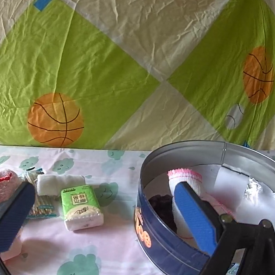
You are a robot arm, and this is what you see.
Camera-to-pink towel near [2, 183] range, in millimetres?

185

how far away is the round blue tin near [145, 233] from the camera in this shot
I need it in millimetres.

160

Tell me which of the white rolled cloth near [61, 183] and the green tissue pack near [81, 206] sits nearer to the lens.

green tissue pack

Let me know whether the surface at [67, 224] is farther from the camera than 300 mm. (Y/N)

N

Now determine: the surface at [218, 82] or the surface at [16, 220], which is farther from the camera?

surface at [218, 82]

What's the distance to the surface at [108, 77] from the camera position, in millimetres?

325

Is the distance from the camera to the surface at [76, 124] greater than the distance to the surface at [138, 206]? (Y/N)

Y

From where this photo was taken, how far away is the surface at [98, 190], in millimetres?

270

